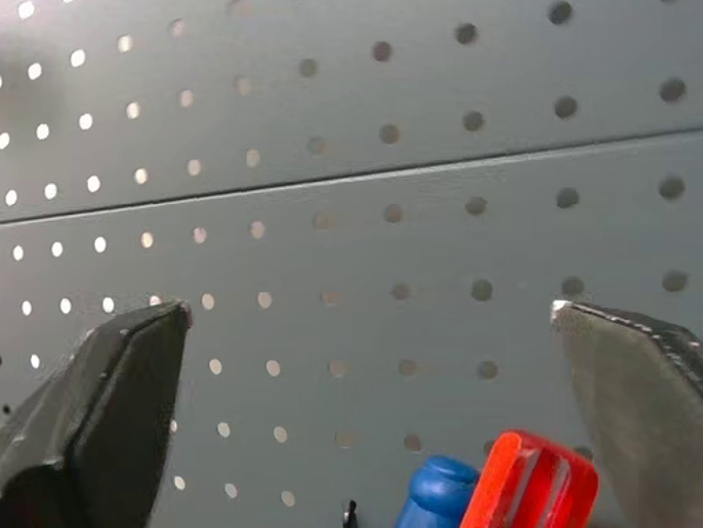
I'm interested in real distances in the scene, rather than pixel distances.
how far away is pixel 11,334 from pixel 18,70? 124 mm.
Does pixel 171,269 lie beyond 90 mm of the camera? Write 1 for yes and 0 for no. 1
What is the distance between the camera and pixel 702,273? 143 mm.
